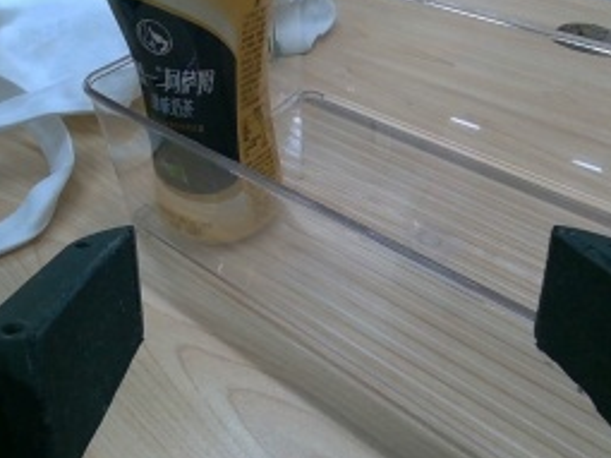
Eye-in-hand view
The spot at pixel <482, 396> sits 7.6in from the camera.
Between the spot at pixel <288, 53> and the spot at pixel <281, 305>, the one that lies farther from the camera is the spot at pixel <288, 53>.
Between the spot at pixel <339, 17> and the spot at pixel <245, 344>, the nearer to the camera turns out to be the spot at pixel <245, 344>.
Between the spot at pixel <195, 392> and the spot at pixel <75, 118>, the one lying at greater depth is the spot at pixel <75, 118>.
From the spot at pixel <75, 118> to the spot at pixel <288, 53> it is 6.0in.
